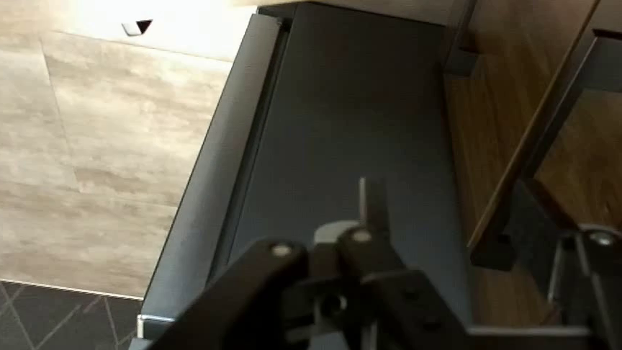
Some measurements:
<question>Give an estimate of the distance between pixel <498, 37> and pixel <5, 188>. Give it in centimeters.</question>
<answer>127.9 cm or so.</answer>
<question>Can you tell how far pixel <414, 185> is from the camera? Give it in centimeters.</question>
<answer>It's 63.6 cm away.</answer>
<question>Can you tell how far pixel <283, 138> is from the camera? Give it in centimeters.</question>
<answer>Depth: 65.8 cm.</answer>
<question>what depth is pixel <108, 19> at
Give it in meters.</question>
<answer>Approximately 0.226 m.</answer>
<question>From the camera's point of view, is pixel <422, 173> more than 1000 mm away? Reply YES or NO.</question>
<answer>NO</answer>
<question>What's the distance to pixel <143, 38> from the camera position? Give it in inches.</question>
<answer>Looks like 40.4 in.</answer>
